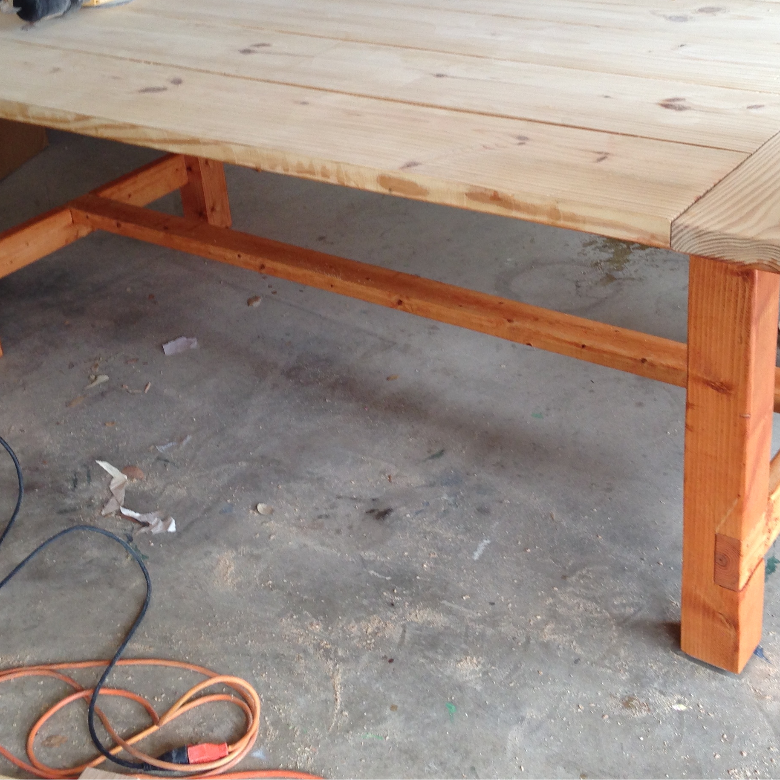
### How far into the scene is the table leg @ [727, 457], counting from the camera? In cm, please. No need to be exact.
220 centimetres

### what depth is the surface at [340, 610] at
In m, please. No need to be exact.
2.54 metres

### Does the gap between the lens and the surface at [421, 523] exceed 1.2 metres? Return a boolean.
True

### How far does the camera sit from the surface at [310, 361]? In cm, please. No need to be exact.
323 centimetres

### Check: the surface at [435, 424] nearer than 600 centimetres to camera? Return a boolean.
True

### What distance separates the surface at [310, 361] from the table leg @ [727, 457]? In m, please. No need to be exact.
1.25 metres

